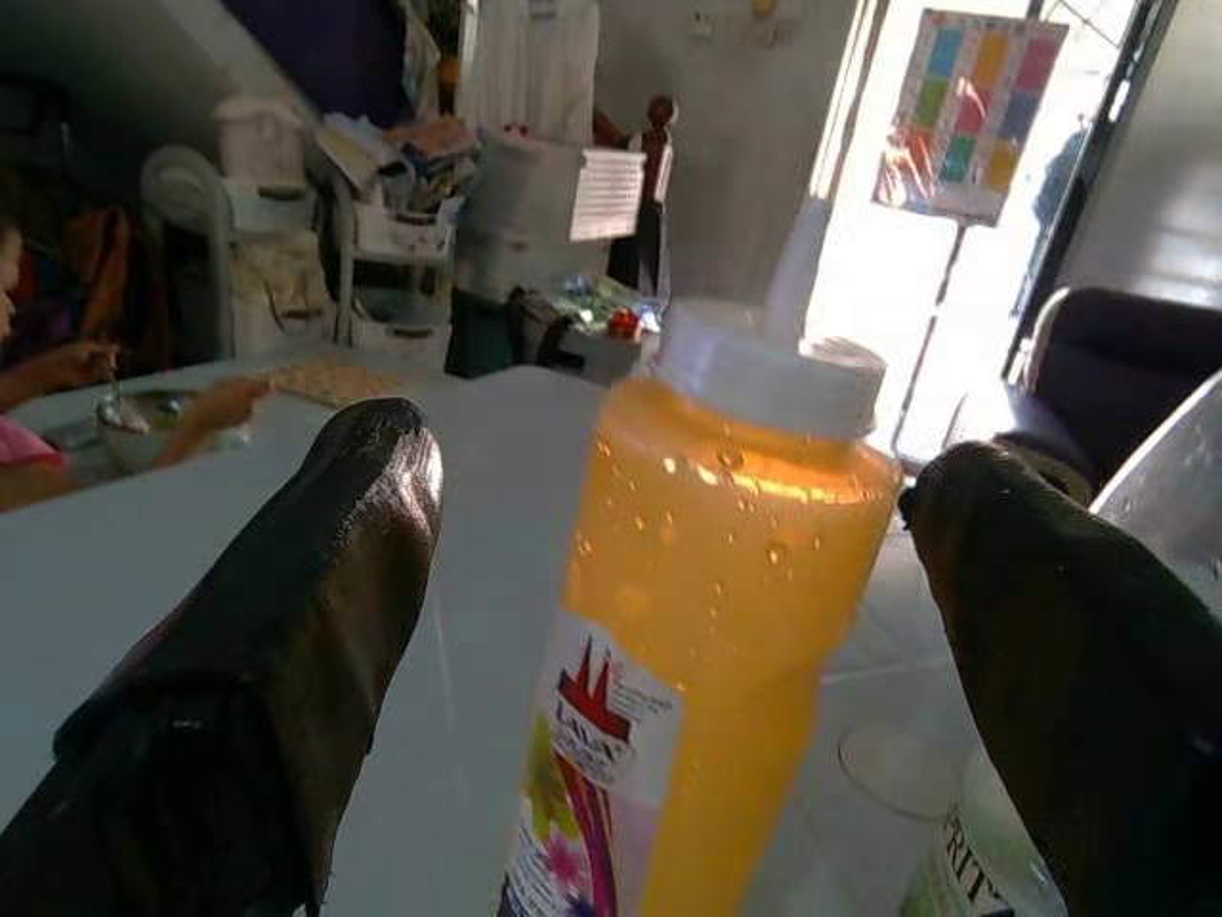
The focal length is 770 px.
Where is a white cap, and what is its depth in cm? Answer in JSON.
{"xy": [808, 386], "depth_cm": 11.5}
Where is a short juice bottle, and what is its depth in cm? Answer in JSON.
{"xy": [736, 505], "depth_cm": 11.5}
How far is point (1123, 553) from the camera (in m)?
0.070
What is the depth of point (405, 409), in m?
0.101
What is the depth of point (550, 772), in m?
0.150
